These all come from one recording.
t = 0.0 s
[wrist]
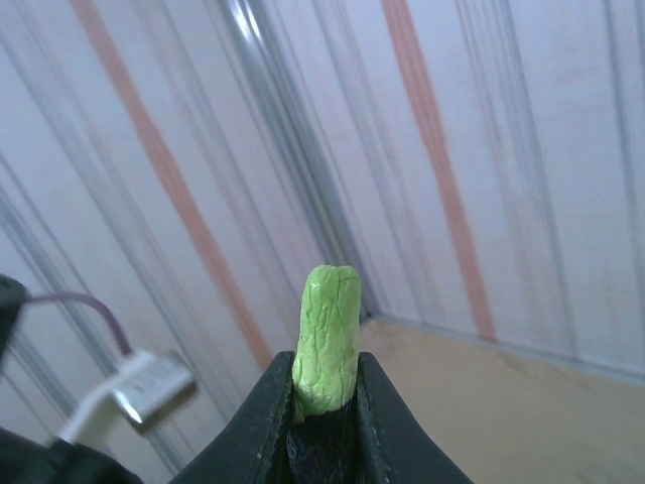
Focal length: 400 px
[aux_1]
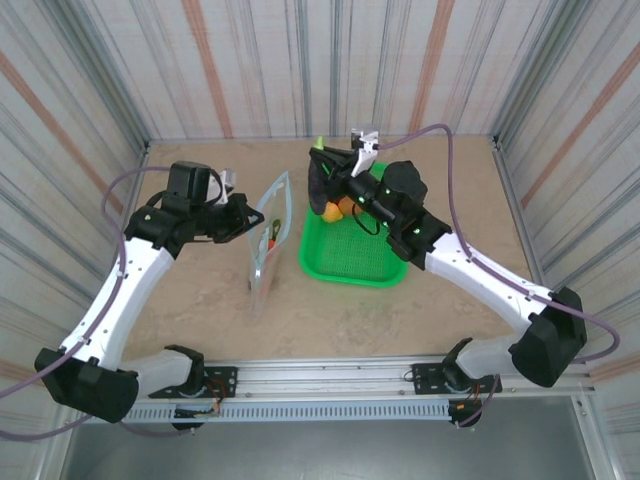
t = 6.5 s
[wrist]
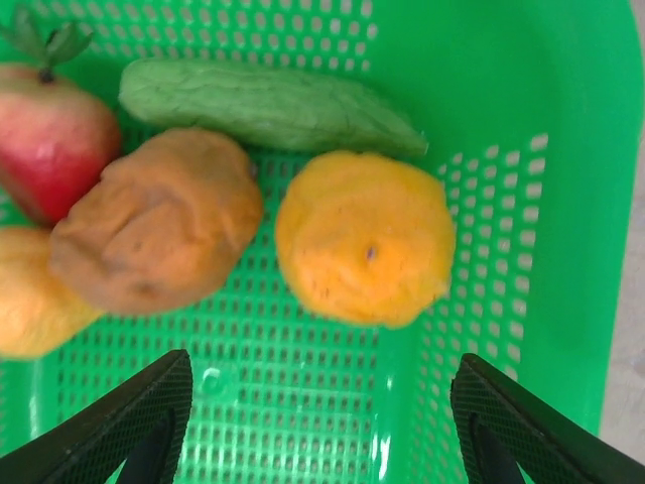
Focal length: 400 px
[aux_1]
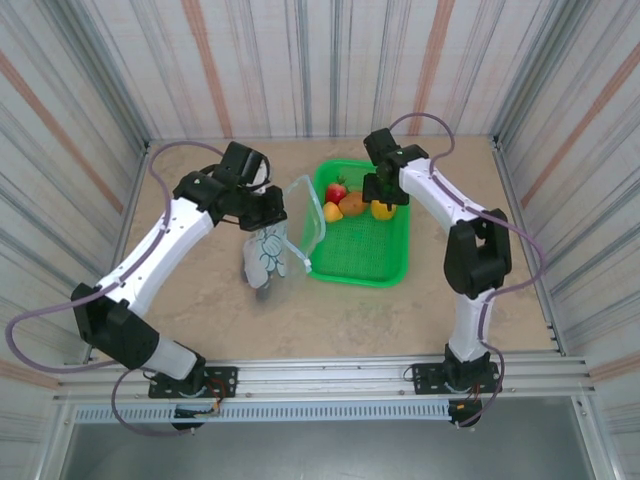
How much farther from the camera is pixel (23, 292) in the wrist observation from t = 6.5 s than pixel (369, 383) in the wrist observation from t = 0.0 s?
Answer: 8 centimetres.
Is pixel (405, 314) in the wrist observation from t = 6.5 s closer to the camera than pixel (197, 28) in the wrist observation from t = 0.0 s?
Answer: Yep.
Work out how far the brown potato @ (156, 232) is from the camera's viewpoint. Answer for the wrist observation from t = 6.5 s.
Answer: 14 centimetres.
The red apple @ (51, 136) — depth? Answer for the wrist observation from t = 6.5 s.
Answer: 15 centimetres.
